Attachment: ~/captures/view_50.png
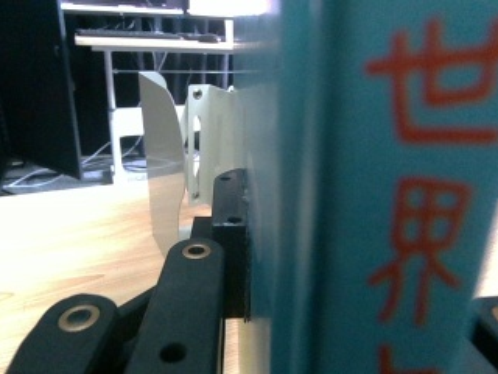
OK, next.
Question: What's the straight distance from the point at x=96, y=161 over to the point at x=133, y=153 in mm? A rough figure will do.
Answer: ~271 mm

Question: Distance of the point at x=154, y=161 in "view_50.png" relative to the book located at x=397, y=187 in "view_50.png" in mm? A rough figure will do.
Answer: ~270 mm

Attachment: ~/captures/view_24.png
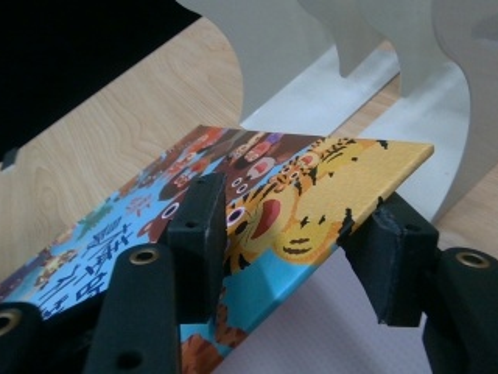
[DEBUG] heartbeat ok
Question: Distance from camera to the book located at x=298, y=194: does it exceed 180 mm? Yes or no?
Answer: no

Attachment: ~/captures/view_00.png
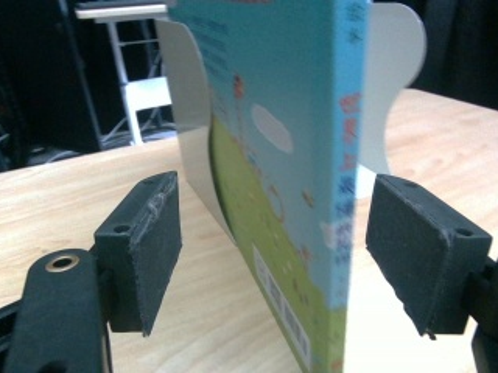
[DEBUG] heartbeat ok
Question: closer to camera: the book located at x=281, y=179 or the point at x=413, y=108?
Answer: the book located at x=281, y=179

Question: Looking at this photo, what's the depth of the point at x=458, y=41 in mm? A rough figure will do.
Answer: ~1359 mm

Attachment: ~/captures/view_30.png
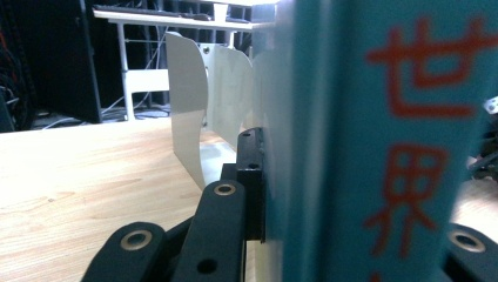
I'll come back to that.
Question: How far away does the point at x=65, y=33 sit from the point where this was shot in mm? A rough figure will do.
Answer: ~1353 mm

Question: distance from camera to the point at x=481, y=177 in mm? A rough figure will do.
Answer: ~344 mm

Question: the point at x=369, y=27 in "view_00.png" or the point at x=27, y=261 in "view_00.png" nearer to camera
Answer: the point at x=27, y=261 in "view_00.png"

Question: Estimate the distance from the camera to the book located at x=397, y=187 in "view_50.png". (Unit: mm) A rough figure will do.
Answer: ~42 mm

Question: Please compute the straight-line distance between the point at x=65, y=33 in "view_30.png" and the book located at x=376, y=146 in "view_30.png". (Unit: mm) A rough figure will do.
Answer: ~1751 mm

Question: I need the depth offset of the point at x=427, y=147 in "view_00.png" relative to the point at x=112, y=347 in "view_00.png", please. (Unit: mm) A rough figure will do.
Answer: ~231 mm

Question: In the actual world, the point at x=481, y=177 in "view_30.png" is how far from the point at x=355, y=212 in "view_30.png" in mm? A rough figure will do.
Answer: ~423 mm

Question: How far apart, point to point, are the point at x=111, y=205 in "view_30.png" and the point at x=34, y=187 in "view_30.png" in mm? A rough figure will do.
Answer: ~99 mm

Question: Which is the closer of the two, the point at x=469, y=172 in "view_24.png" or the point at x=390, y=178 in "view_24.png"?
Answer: the point at x=390, y=178 in "view_24.png"

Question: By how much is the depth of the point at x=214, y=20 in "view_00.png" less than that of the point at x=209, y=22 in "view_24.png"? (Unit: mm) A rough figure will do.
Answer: 345 mm

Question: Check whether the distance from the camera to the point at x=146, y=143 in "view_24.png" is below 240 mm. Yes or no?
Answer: no

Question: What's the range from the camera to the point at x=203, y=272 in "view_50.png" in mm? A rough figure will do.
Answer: ~74 mm

